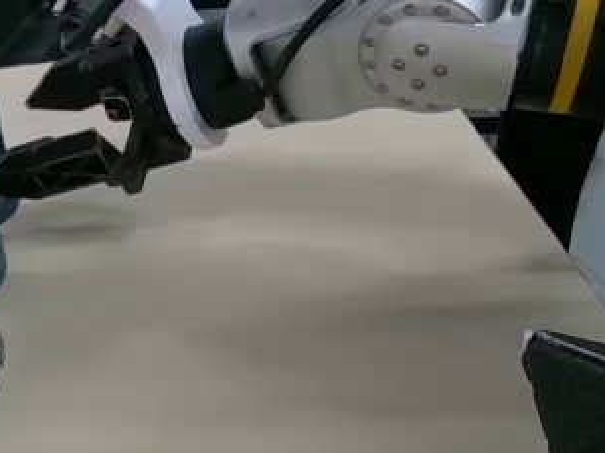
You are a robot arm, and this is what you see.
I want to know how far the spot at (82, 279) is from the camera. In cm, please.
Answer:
38.2 centimeters.
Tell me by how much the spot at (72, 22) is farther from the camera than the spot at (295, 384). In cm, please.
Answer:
4.8 centimeters.
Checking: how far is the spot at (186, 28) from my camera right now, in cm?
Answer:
36.2 centimeters.
